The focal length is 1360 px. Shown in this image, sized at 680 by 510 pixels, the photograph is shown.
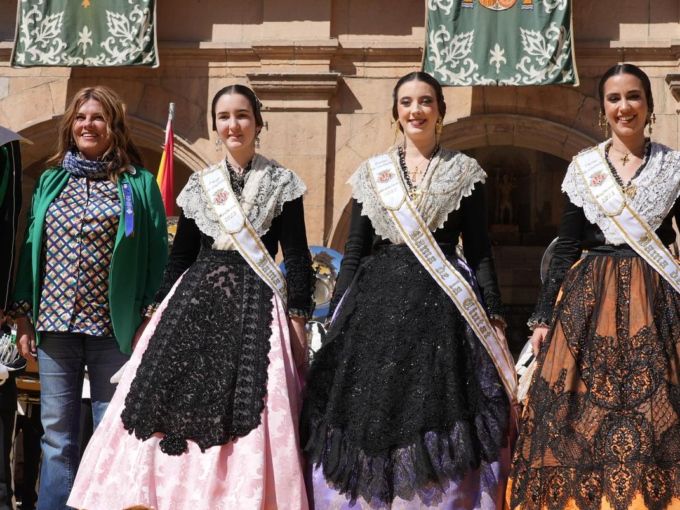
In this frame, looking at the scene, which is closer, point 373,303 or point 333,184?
point 373,303

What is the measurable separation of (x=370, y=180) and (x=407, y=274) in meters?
0.42

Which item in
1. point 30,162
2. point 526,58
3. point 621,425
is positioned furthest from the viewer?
point 30,162

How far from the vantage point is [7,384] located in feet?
32.0

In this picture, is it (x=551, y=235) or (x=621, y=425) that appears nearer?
(x=621, y=425)

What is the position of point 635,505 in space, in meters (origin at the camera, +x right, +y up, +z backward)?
(0.89, -0.76, -4.10)

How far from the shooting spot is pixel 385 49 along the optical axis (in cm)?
1313

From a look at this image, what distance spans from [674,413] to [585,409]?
283 mm

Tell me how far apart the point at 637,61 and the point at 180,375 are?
9.29 m

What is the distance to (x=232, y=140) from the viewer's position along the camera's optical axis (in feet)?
16.2

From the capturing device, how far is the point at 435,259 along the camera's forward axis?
4.68 meters

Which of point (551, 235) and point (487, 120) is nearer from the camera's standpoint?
point (487, 120)

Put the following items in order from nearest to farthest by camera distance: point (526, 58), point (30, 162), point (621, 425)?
1. point (621, 425)
2. point (526, 58)
3. point (30, 162)

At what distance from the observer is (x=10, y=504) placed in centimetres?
954

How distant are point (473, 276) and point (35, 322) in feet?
5.23

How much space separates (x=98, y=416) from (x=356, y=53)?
8620 mm

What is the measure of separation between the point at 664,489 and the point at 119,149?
238 centimetres

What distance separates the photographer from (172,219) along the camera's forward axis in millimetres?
11715

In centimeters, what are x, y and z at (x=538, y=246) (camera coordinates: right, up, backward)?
(250, 10, -1717)

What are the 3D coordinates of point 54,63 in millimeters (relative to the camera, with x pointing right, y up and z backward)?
(-2732, 1837, -13003)

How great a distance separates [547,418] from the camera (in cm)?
434

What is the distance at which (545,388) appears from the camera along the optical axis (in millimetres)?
4420

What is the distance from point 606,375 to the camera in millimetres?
4350
